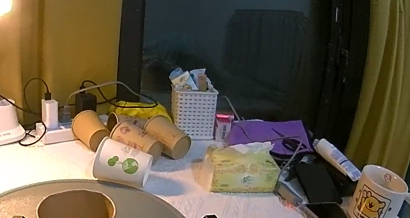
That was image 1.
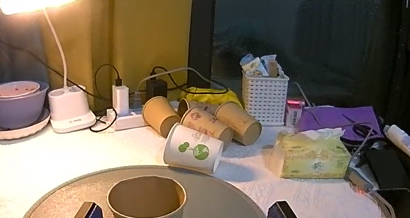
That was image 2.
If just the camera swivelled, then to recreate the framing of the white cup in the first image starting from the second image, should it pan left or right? right
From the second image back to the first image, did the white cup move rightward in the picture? no
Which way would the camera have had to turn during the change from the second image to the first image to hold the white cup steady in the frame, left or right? left
